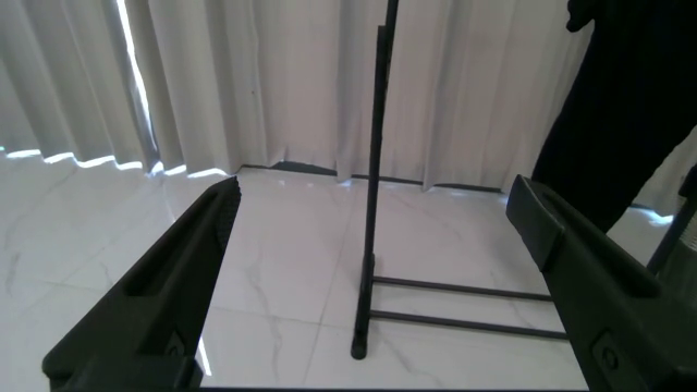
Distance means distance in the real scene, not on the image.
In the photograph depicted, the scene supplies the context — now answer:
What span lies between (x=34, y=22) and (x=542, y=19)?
2.101m

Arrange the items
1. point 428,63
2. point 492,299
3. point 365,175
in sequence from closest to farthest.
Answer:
point 492,299 < point 428,63 < point 365,175

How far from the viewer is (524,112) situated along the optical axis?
1.561 m

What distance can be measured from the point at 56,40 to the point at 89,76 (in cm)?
19.4

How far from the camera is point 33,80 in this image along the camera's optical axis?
1.634 m

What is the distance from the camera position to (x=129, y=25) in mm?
1432

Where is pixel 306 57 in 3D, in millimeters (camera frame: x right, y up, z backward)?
(-181, 624, -1570)

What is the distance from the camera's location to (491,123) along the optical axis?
1618 millimetres

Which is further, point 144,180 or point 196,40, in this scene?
point 144,180

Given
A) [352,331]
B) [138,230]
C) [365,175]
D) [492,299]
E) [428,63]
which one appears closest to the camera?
[352,331]

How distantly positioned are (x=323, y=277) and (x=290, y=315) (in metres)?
0.189

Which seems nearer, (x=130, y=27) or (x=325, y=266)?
(x=325, y=266)

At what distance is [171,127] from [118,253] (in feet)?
2.275

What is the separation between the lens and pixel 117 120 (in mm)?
1659

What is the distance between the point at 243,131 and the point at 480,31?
1156mm

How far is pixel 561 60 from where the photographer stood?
4.663 feet

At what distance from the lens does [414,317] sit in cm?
100.8

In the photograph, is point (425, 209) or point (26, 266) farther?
point (425, 209)

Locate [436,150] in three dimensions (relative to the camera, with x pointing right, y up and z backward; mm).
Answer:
(417, 221, -1672)

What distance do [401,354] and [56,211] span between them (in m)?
1.426

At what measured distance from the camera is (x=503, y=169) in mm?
1679

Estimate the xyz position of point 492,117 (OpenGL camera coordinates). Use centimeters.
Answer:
(65.7, 36.5, -160.1)

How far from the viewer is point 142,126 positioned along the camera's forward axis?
65.00 inches
